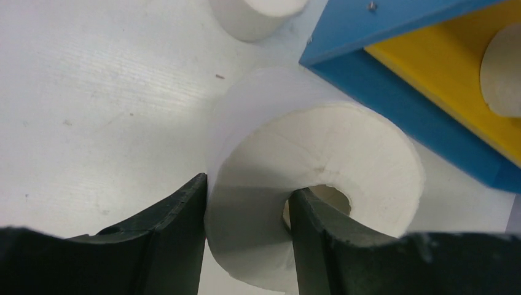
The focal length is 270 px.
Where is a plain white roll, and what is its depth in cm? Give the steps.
Position in the image: (500, 76)
Endpoints: (500, 31), (500, 115)
Span in pixels = 115 - 31 = 84 px
True span ≈ 9.9 cm
Distance = focal length * true span / span in pixels = 270 * 9.9 / 84 = 31.8 cm
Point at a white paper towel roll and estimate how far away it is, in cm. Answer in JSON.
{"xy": [297, 138], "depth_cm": 10.8}
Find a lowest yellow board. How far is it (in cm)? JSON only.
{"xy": [433, 55], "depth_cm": 29.2}
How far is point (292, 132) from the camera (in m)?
0.107
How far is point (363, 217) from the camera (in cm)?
13.2
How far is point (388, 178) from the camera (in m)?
0.123
